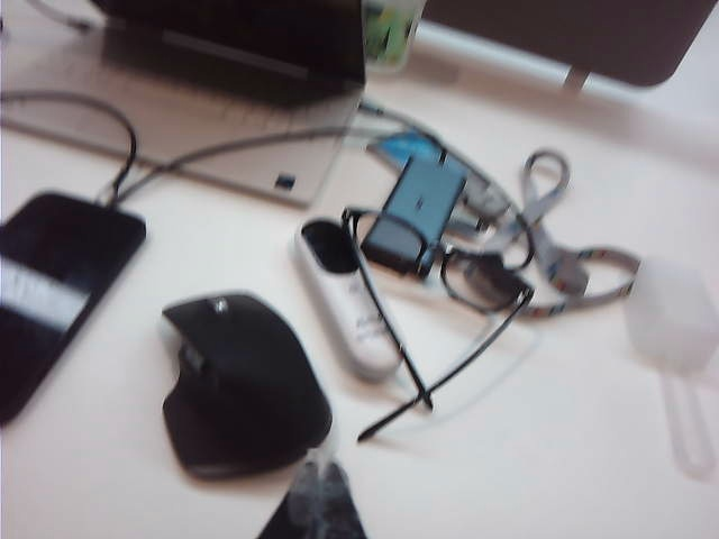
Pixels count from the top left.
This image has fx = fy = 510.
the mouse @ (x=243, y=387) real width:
0.081 m
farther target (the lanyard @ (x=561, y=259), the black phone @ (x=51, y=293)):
The lanyard
